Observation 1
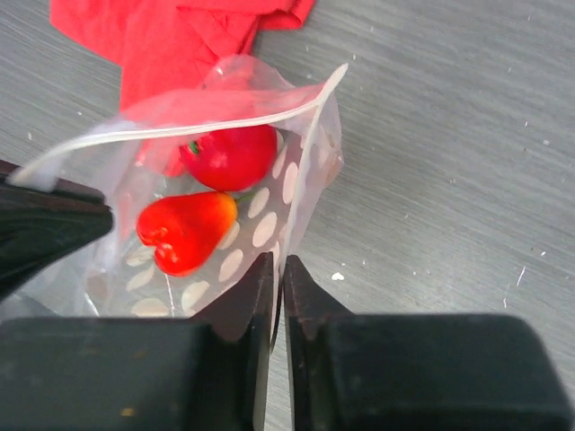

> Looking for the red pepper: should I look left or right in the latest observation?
left
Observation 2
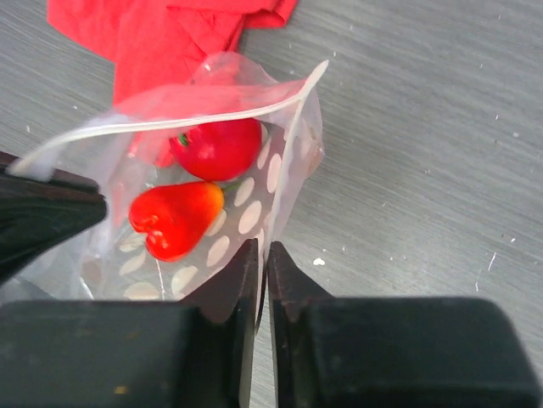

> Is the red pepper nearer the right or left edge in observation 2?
left
